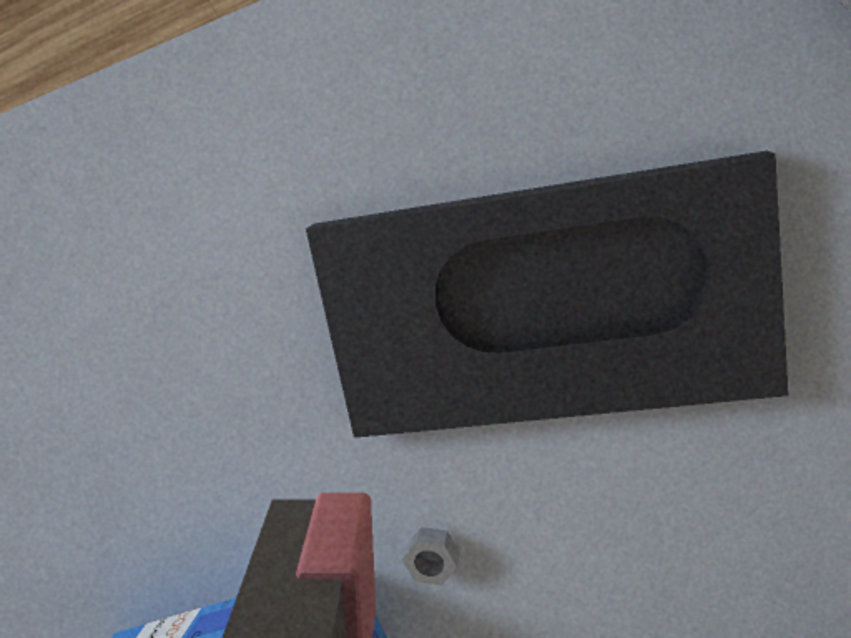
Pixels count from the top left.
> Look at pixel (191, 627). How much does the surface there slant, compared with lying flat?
90 deg
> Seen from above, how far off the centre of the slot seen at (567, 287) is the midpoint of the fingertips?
20 mm
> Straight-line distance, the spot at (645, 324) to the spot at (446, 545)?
98 mm
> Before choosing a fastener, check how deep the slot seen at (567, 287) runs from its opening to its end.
6 mm
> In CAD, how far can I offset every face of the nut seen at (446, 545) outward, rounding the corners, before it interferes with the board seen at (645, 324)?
39 mm
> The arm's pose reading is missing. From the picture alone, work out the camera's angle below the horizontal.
70 deg
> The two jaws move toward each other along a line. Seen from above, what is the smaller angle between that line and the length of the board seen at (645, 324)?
10 deg
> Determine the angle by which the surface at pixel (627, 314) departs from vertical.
90 deg
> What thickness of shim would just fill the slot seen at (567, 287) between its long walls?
34 mm
